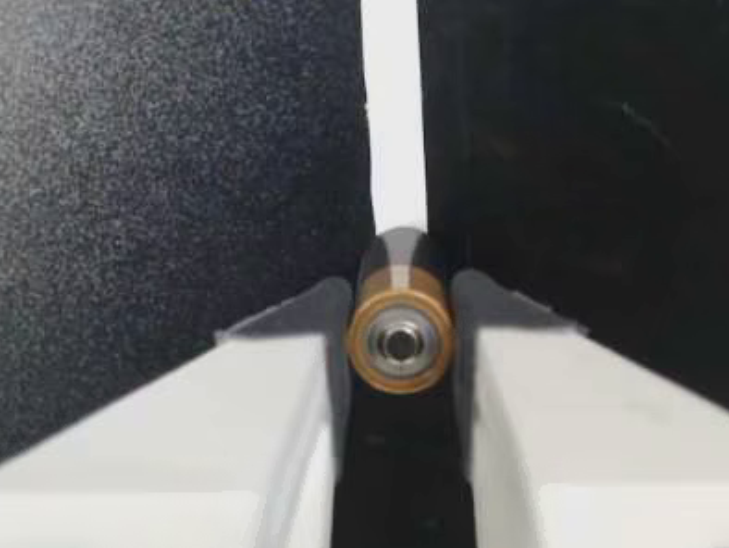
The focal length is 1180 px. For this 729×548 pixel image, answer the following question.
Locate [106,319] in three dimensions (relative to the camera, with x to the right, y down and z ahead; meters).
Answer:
(-0.043, 0.008, 0.199)

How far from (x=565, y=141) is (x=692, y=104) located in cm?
2.1

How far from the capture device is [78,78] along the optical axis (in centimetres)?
19.2

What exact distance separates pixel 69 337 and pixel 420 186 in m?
0.065

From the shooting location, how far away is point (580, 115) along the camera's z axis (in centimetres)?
18.8

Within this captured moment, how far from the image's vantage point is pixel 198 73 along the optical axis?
0.626 ft

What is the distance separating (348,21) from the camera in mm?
188

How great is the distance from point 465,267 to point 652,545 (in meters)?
0.132

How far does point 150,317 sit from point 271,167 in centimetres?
3.3

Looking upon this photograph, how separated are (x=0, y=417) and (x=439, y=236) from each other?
0.269ft

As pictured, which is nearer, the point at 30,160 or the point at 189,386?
the point at 189,386

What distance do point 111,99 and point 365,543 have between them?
0.284 ft

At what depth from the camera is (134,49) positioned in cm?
19.0

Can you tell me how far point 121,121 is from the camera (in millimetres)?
193

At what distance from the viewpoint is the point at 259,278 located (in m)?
0.196

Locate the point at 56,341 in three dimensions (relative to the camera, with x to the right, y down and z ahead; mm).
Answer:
(-52, 11, 201)

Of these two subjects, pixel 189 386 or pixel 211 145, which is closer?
pixel 189 386

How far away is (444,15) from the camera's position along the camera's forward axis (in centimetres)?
18.7

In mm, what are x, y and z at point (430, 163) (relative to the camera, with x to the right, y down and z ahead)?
(11, -18, 191)

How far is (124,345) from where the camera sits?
200mm

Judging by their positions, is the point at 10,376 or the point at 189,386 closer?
the point at 189,386
